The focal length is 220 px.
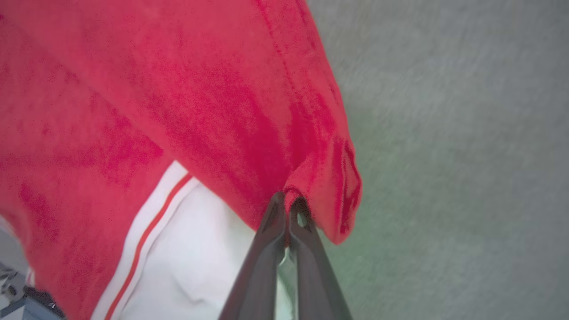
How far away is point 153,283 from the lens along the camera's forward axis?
143 millimetres

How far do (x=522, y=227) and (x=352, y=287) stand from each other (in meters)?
0.108

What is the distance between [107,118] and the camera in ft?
0.451

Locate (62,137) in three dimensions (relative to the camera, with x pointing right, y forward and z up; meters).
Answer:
(-0.147, 0.139, 0.026)

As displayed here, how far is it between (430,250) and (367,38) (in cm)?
12.9

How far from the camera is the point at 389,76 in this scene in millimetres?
121

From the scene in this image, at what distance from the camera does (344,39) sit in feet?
0.395

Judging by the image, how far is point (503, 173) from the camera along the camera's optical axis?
122 mm

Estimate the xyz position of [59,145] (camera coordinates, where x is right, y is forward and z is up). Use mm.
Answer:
(-151, 140, 21)

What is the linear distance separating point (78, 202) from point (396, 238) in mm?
207

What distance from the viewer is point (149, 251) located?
0.460ft

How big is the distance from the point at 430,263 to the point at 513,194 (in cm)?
6.2

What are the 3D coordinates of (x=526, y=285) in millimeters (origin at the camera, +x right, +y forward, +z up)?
(150, 127, -68)

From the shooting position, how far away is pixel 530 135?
0.118m

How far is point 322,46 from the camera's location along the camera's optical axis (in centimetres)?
12.1

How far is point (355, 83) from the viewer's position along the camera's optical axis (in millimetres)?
123

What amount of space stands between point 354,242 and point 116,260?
0.514 ft

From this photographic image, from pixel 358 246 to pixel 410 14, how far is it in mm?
136
